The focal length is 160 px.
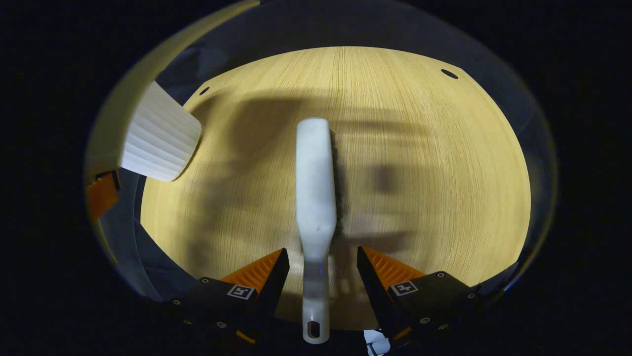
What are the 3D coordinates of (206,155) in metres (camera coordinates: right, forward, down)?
(-0.196, 0.227, -0.054)

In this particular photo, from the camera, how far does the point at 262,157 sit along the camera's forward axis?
0.197 metres

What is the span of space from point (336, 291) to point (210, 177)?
0.826 feet

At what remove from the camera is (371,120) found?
18.5 centimetres

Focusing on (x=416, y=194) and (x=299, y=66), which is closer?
(x=416, y=194)

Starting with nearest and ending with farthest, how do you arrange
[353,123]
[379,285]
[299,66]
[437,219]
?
[379,285]
[437,219]
[353,123]
[299,66]

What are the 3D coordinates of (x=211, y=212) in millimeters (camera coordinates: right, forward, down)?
(-154, 190, 51)

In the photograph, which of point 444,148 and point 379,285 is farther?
point 444,148

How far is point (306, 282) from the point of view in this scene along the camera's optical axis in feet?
0.371

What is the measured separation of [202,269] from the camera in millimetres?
167

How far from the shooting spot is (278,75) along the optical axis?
10.32 inches

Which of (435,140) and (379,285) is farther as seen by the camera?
(435,140)

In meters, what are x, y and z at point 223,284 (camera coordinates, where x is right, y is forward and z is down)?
(-0.059, 0.066, 0.073)

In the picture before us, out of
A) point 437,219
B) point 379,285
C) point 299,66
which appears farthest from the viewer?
point 299,66

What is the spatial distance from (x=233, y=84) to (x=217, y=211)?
0.368 m

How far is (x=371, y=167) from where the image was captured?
6.61 inches

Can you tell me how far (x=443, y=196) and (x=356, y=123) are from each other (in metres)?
0.150

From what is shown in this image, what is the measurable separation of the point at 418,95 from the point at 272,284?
334 millimetres

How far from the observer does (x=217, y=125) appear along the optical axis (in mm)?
246

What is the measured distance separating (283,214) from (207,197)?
5.36 inches

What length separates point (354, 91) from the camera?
0.207 m

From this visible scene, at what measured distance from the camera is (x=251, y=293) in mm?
62

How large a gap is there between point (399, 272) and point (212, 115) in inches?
16.62
